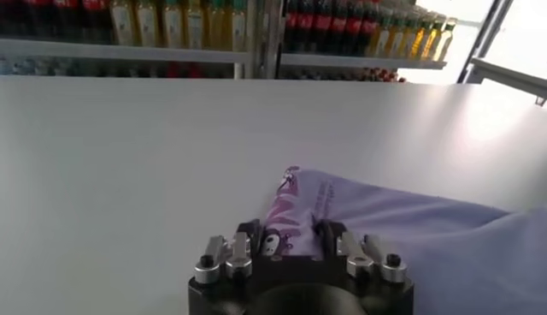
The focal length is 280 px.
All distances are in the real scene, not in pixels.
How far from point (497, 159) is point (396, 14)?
3.216 ft

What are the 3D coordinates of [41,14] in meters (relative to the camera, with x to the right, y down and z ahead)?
(-0.651, -0.414, 0.784)

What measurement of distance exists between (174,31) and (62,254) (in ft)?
2.90

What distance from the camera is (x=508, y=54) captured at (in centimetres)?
237.5

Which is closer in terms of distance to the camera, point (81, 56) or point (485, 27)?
point (81, 56)

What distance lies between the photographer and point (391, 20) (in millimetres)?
1151

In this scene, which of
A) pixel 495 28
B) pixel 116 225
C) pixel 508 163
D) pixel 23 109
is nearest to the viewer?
pixel 116 225

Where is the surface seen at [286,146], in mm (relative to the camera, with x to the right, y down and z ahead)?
(16, -19, 350)

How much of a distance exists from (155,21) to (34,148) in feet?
2.44

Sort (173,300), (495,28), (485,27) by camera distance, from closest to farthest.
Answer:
1. (173,300)
2. (485,27)
3. (495,28)

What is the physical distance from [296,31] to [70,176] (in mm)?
976

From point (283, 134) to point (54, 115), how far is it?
0.919 ft

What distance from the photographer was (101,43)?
0.86 meters

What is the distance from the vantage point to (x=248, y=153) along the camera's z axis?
325 mm

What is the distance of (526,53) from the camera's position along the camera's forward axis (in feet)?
7.71

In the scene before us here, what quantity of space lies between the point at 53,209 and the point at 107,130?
0.421ft

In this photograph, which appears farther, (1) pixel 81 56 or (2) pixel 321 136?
(1) pixel 81 56

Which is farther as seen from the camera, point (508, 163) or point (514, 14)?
point (514, 14)

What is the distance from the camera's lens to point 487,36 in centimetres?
223.5

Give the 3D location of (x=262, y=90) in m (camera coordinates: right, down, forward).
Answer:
(-0.019, -0.125, 0.493)

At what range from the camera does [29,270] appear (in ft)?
0.59

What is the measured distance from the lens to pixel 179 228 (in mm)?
224

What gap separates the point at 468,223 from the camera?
262 millimetres
